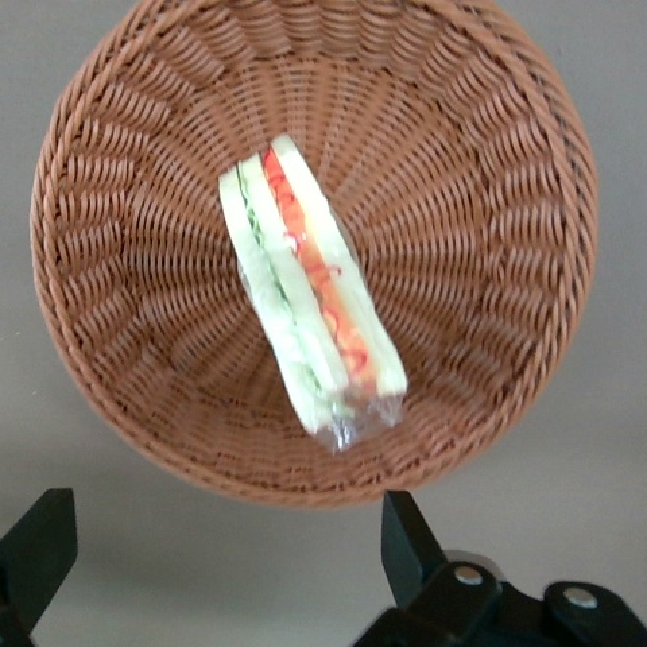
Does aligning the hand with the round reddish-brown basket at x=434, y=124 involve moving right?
yes
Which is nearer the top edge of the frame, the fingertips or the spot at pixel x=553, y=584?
The fingertips are nearer the top of the frame than the spot at pixel x=553, y=584.
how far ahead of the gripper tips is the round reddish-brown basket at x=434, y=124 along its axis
Around 0.147 meters to go.
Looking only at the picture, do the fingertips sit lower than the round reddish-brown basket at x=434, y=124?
Yes.
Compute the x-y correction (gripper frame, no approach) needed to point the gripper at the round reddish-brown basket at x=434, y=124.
The gripper should go 0.102 meters right and 0.143 meters up.
